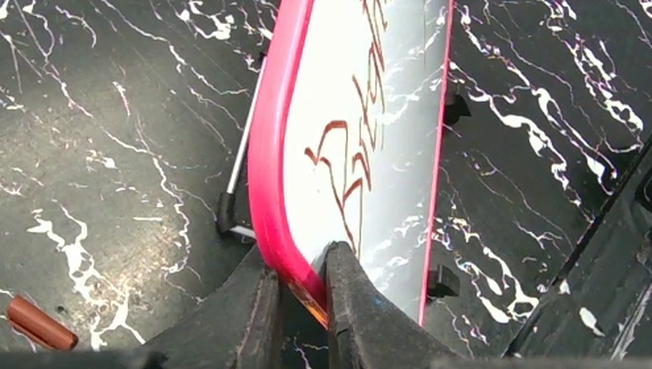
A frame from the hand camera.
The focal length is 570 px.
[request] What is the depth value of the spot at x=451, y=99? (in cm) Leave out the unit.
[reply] 45.3
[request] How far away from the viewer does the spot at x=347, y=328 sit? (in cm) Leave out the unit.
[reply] 8.7
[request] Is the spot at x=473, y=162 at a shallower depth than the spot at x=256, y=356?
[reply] No
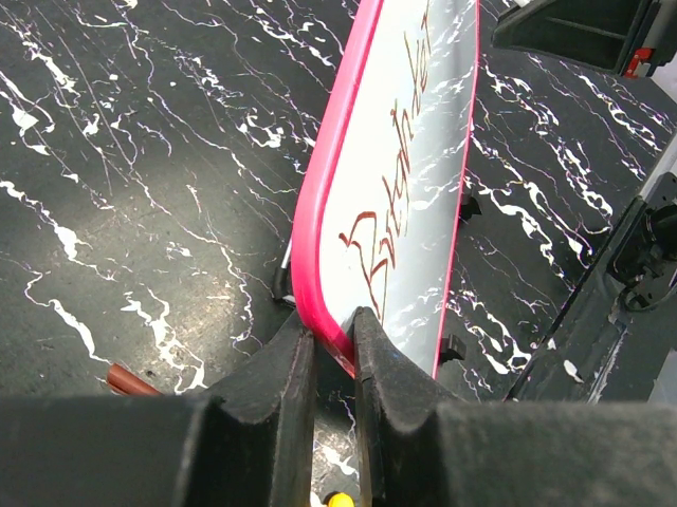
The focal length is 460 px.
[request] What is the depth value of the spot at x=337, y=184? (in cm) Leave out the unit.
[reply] 11.2
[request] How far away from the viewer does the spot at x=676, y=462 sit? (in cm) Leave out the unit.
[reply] 3.1
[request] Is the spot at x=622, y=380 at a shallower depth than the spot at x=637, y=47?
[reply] No
